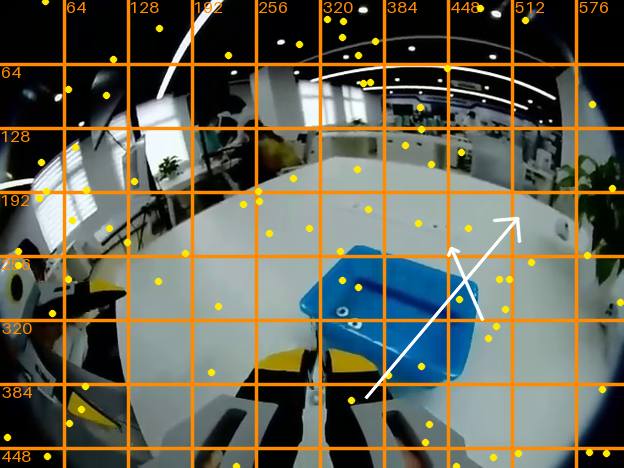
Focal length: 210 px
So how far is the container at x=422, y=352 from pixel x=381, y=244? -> 0.2 m.
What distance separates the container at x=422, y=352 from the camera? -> 0.2 m.
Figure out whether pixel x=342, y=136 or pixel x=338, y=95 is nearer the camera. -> Pixel x=342, y=136.
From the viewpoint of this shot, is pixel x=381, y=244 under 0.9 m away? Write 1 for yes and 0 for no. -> 1
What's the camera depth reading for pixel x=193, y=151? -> 3.5 m.
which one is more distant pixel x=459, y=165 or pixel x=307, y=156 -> Pixel x=459, y=165.
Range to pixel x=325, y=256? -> 0.3 m.
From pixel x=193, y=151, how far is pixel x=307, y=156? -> 3.1 m.
